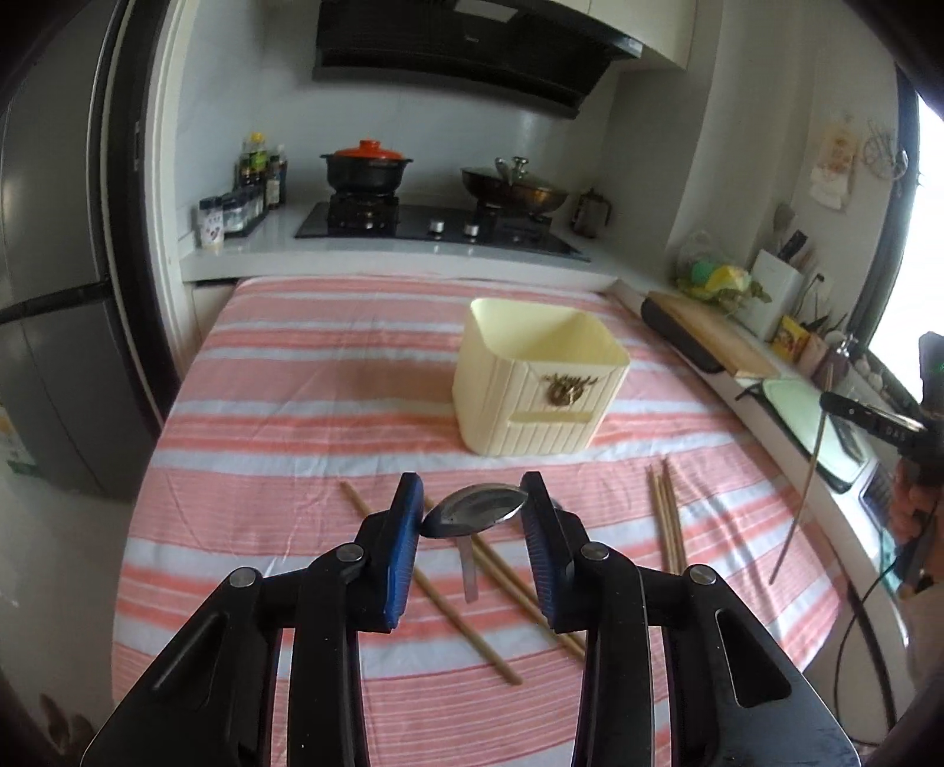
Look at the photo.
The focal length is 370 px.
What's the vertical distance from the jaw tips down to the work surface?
17.8 centimetres
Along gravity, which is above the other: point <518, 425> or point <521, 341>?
point <521, 341>
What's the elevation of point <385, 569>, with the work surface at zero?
20.6 centimetres
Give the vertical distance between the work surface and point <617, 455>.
0.0 centimetres
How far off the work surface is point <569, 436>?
2.7 centimetres
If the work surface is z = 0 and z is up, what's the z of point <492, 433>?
3.3 centimetres
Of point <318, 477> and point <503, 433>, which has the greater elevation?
point <503, 433>
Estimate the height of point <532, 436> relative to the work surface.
2.8 centimetres
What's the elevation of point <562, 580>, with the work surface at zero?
21.6 centimetres
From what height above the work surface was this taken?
28.5 centimetres
